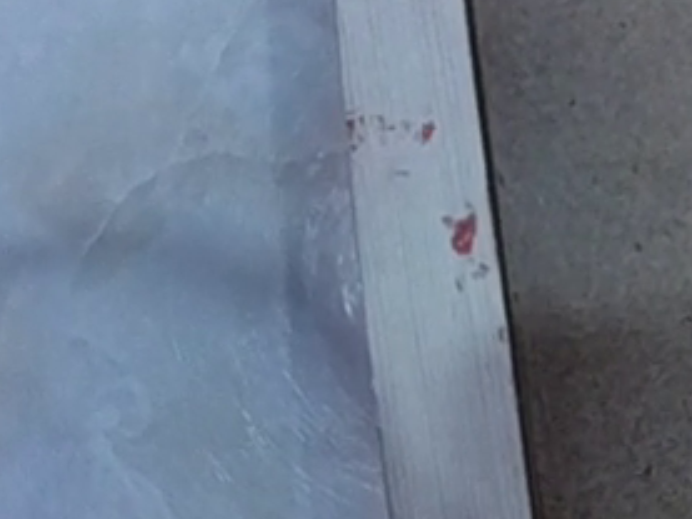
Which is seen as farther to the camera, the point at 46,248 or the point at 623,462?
the point at 46,248

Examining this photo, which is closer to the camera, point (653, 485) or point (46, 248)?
point (653, 485)

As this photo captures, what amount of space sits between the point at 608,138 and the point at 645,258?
16 mm

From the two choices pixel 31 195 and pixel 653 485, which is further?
pixel 31 195

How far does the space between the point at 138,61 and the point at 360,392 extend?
0.06 meters

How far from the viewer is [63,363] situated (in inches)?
4.92

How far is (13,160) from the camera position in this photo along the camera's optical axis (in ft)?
0.43

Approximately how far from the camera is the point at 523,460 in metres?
0.10

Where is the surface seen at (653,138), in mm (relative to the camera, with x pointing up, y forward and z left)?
(16, 108, -39)

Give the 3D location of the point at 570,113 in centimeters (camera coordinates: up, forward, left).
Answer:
(1.9, 11.1, -2.9)

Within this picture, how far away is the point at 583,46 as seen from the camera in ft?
0.37

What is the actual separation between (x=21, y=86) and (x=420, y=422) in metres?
0.08

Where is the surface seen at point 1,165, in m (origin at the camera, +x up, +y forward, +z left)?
(0.014, 0.131, 0.054)

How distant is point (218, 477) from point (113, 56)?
0.06 meters

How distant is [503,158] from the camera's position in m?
0.11

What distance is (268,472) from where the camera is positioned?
117 mm

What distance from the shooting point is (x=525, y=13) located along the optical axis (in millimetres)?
114

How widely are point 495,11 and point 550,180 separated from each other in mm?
25

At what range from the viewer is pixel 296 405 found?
117 millimetres

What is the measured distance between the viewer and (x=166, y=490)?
0.12m
